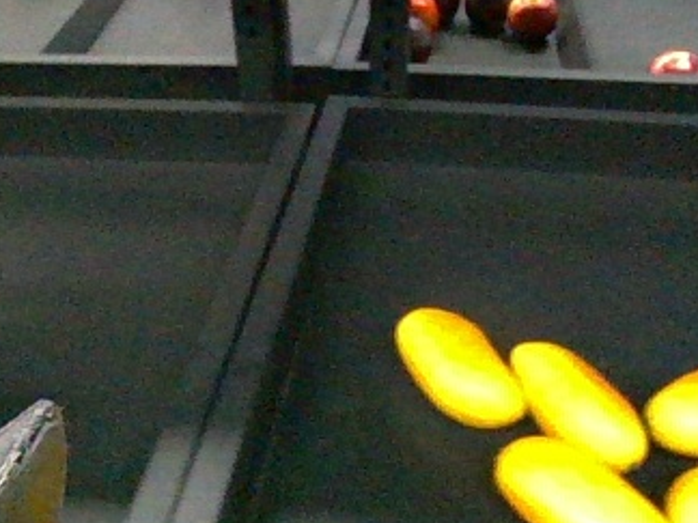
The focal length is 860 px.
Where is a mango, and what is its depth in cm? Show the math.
Position in the image: (453, 360)
Opposite edges: (416, 310), (500, 427)
Size in the image = √((500 - 416)² + (427 - 310)²) = 144 px
Actual size ≈ 11.3 cm
Depth = focal length × actual size / size in the image = 860 × 11.3 / 144 = 67.5 cm
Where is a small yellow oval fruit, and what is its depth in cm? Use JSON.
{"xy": [576, 500], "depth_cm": 52.4}
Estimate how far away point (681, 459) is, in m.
0.602
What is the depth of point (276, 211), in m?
0.768
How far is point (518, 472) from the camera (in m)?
0.551
